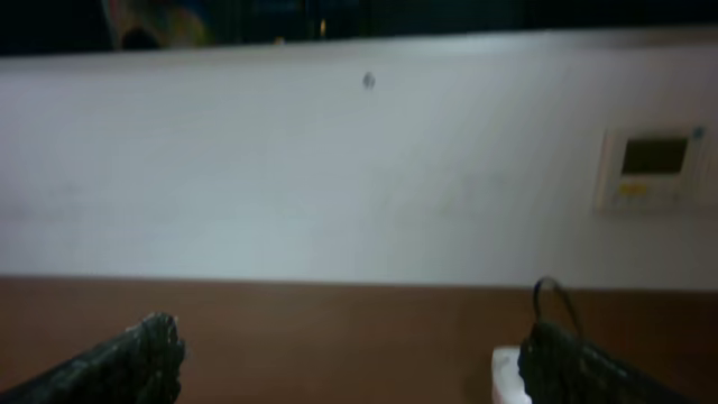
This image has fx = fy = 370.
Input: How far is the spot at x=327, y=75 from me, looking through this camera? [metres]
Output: 0.54 m.
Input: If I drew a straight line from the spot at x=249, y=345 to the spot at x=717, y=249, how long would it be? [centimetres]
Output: 71 cm.
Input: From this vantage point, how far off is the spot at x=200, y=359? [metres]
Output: 0.47 m.
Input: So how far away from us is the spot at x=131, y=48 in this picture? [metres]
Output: 0.60 m.
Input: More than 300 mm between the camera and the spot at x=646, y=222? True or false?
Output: True.
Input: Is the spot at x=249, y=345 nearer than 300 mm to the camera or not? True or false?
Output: False.
